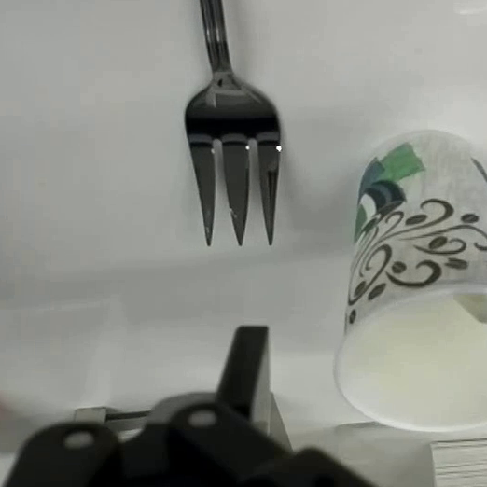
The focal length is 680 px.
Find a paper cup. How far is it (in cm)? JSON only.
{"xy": [453, 349], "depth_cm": 26.9}
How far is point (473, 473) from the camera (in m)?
0.515
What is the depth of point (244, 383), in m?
0.127
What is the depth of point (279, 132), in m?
0.312
